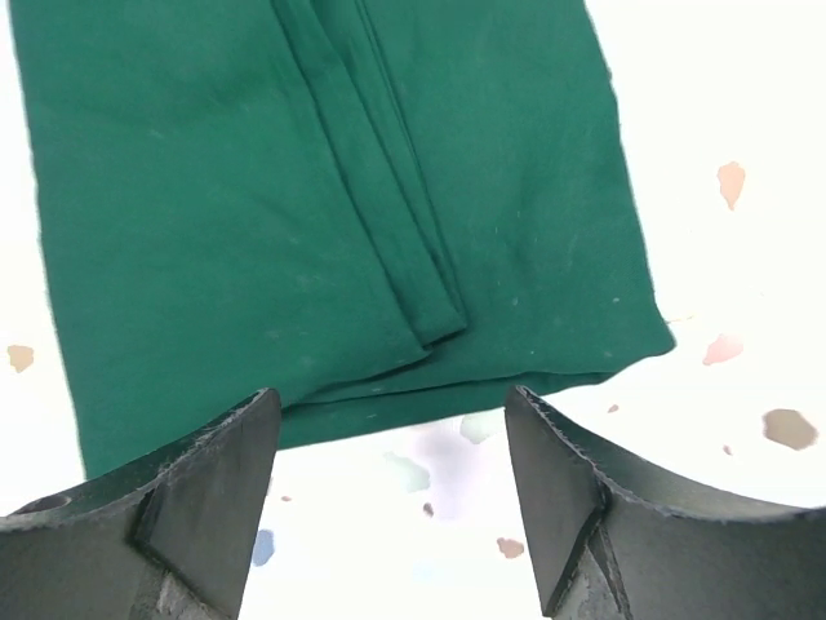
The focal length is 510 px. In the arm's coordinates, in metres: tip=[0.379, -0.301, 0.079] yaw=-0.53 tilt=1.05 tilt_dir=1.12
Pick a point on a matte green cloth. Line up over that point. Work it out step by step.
Matte green cloth: at (356, 207)
Spot straight below the gripper: (417, 402)
Gap right in the picture ≈ -0.022 m
Gap up in the picture ≈ 0.075 m
Picture right, in the arm's axes = (cos(yaw), sin(yaw)) = (cos(-0.53), sin(-0.53)) = (0.863, -0.506)
Picture up, in the arm's axes = (-sin(yaw), cos(yaw)) = (0.506, 0.863)
Move = gap right * picture right + gap up * picture up = -0.022 * (0.863, -0.506) + 0.075 * (0.506, 0.863) = (0.019, 0.076) m
Target = tip + move = (0.379, -0.301) + (0.019, 0.076) = (0.398, -0.225) m
Distance to move = sqrt(0.019^2 + 0.076^2) = 0.078 m
Lined up before the move (within 0.02 m)? 0.078 >= 0.02, so no
